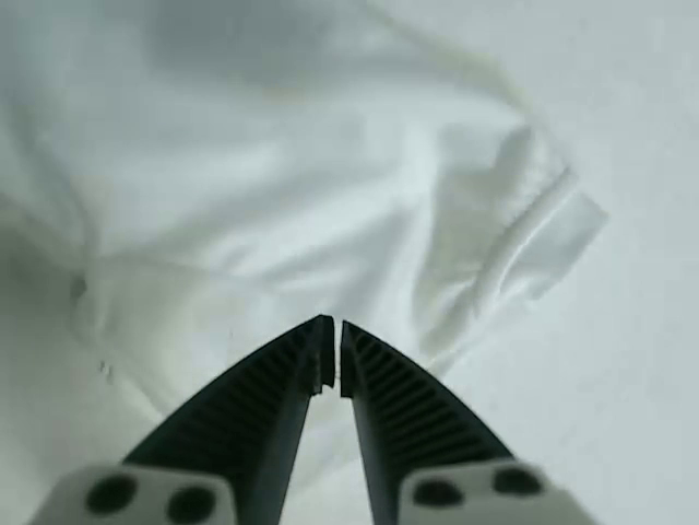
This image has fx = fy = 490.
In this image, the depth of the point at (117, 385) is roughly 233 millimetres.
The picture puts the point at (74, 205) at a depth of 205 millimetres.
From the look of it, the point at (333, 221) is 207 millimetres from the camera.
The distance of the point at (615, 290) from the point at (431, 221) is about 87 millimetres.
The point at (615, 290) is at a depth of 216 millimetres.
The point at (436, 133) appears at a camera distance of 194 millimetres.
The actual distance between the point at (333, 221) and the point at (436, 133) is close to 54 millimetres.
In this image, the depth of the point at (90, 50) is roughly 184 millimetres.
